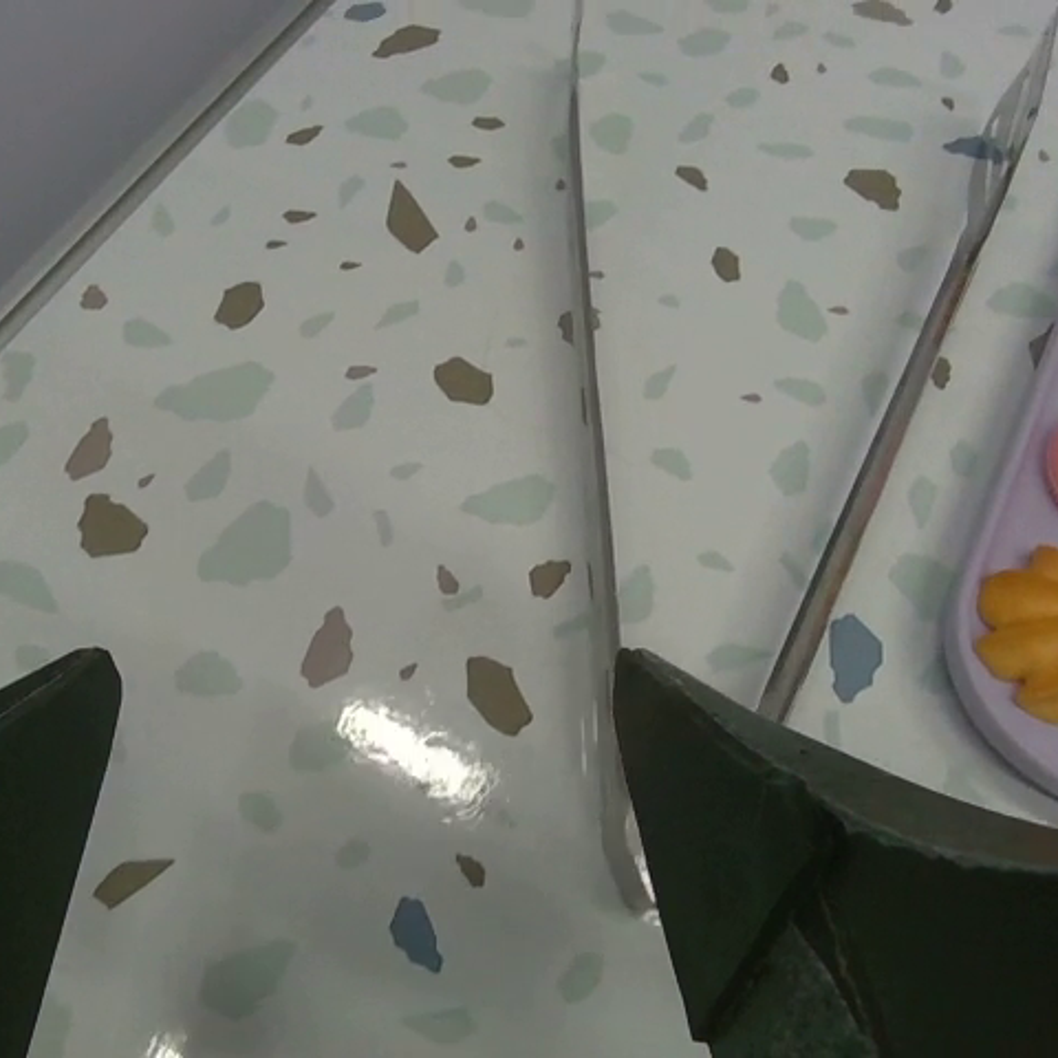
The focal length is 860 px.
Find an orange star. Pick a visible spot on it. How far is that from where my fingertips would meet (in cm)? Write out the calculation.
Where the fingertips would meet: at (361, 678), depth ≈ 14.8 cm
Orange star: at (1054, 635), depth ≈ 18.6 cm
Forward = object depth − fingertip depth = 18.6 − 14.8 = 3.8 cm
Right of the fingertips ≈ 14.9 cm
Down from the fingertips ≈ -0.3 cm
Straight-line distance = √(forward² + right² + down²) = √(3.8² + 14.9² + (-0.3)²) = 15.4 cm
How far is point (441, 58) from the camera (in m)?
0.31
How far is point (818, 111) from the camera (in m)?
0.28
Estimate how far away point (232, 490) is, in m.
0.23
